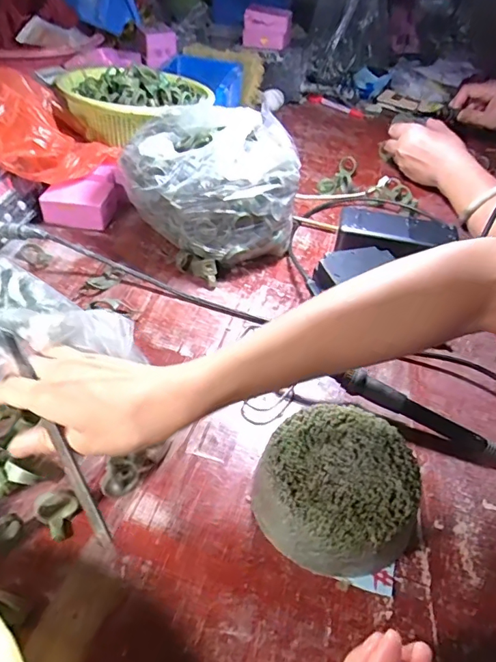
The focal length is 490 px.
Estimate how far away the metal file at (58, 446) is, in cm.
30.5
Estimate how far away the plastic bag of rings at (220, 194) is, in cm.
54.3
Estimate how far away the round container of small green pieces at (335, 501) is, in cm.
33.1
